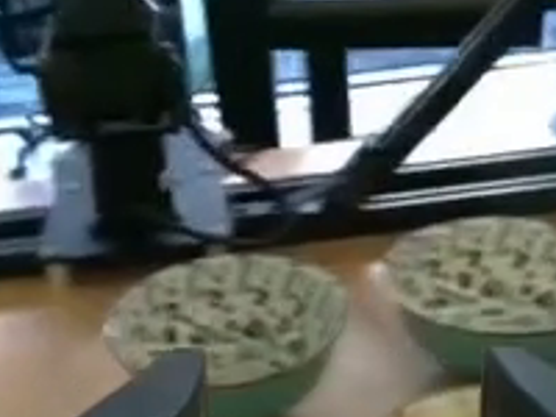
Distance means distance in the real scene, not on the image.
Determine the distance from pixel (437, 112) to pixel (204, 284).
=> 20.3 centimetres
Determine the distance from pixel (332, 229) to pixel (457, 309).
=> 13.9 centimetres
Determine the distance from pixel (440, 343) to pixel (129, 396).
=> 35.6 centimetres
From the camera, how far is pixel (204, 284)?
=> 49.3 centimetres
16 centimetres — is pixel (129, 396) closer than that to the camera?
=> Yes
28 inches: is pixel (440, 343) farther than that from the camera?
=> No
